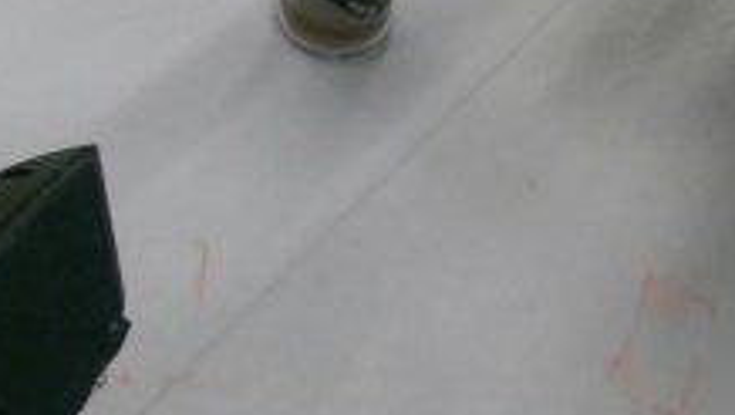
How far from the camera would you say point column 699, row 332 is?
224 millimeters

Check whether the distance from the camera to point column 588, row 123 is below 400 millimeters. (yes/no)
Yes

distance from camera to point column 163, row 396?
193 millimeters

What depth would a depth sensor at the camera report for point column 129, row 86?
243 millimeters

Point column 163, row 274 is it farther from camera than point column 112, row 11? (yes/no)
No

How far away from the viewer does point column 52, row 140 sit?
229 millimeters

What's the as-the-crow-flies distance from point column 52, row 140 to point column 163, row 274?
58 millimeters

